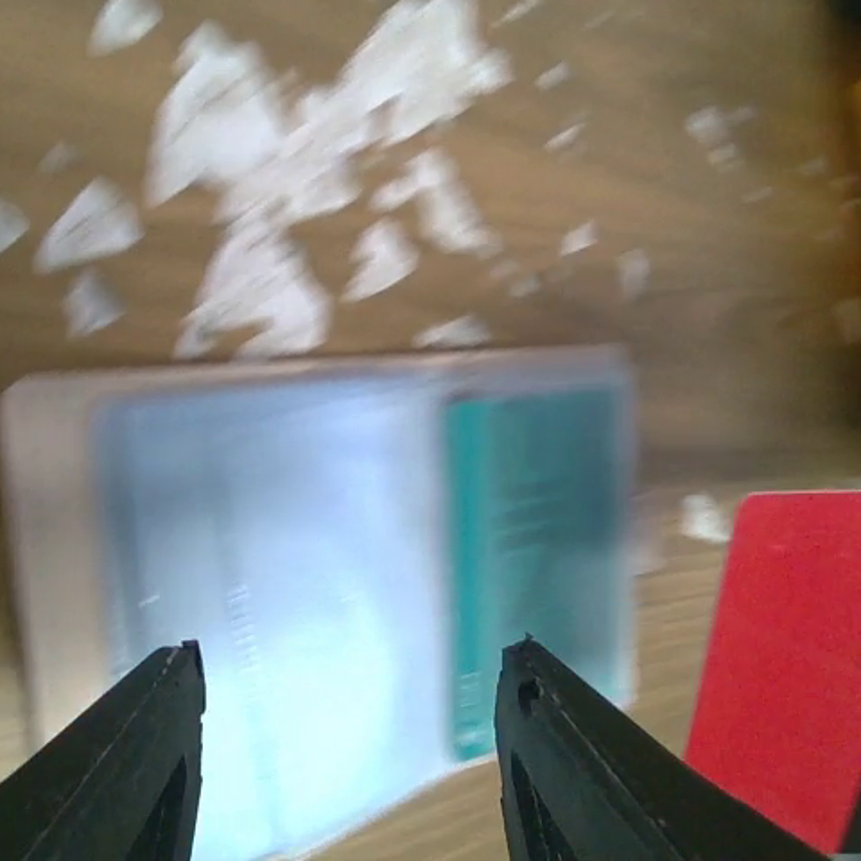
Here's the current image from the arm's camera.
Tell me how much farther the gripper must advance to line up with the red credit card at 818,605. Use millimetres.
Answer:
26 millimetres.
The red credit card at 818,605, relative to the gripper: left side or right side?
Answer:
Right, judging by the image.
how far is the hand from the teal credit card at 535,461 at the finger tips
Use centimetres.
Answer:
The gap is 10.1 centimetres.
